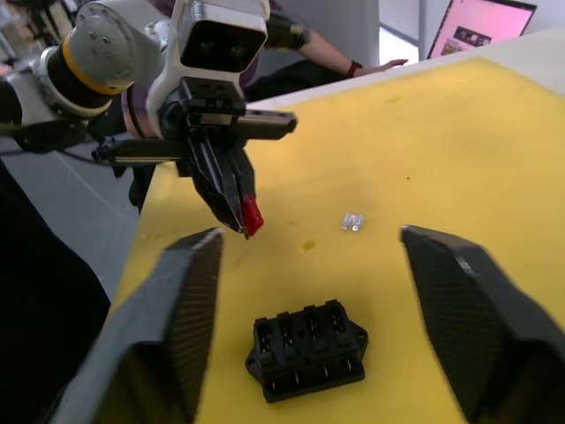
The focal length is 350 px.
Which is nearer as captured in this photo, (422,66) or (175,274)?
(175,274)

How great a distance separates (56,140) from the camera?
34.7 cm

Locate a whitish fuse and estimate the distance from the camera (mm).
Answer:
(354, 220), 316 mm

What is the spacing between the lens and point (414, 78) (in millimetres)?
559

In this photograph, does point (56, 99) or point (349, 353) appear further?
point (56, 99)

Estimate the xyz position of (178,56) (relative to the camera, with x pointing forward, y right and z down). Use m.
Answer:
(0.205, -0.063, -0.092)

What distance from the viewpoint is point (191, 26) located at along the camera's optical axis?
0.18 m

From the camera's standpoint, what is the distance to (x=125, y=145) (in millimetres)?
209

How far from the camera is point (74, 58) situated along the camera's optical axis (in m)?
0.28

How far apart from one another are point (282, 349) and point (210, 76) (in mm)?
175

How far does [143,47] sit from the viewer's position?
262 millimetres

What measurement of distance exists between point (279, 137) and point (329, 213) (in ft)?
0.39

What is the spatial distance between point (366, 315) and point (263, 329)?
77 mm

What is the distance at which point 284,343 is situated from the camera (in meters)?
0.21

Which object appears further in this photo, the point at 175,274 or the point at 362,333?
the point at 362,333

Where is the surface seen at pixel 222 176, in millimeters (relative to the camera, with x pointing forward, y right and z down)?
(194, -34, -19)

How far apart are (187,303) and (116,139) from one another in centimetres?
17.8

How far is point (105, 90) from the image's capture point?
311 millimetres
